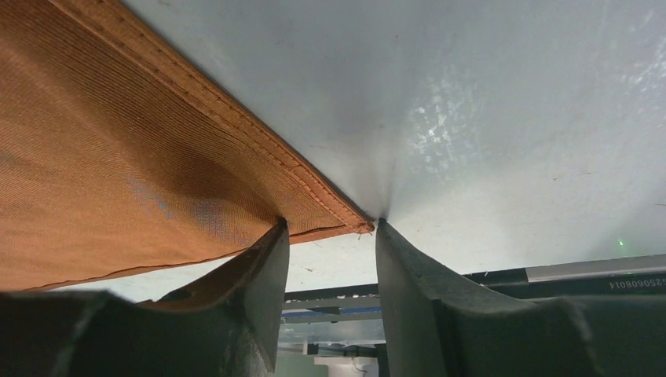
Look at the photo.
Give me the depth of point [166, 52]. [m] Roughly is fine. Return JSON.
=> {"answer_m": 0.07}
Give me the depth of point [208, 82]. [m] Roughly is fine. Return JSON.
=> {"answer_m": 0.07}
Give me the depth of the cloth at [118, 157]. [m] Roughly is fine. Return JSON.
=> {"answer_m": 0.10}
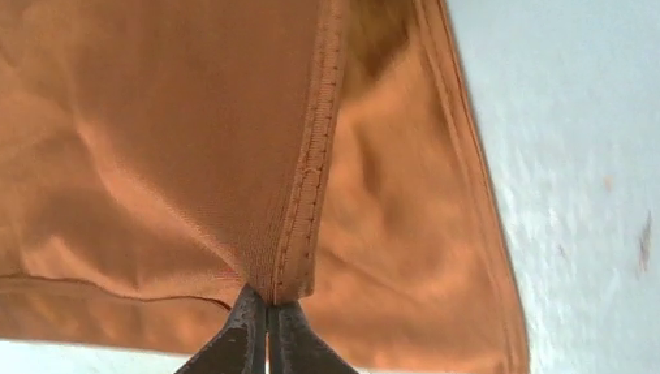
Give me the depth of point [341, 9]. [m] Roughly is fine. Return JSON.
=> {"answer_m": 0.16}
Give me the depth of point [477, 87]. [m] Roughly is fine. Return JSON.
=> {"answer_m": 0.17}
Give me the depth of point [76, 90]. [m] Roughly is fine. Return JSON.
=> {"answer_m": 0.22}
